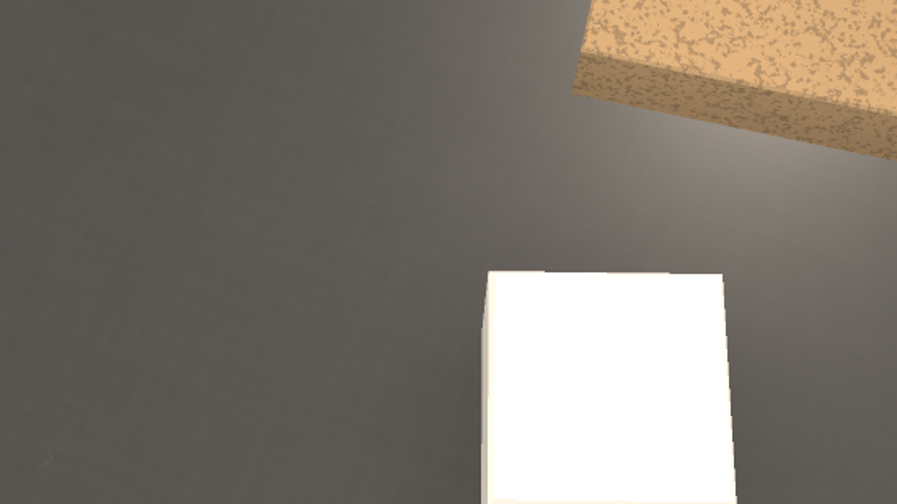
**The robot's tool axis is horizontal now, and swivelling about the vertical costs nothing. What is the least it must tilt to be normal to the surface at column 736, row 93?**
About 0°.

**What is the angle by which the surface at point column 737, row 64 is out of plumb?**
About 90°.

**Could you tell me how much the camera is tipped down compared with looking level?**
About 70°.

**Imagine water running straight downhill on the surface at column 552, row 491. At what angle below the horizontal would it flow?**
About 2°.

